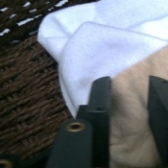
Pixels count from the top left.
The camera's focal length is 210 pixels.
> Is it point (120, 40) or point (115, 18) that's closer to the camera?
Point (120, 40)
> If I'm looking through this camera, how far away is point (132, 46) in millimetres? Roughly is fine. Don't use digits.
One hundred eighteen millimetres
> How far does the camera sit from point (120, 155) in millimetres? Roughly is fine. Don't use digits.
Ninety-seven millimetres
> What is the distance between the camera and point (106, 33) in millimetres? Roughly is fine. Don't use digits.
One hundred twenty-one millimetres
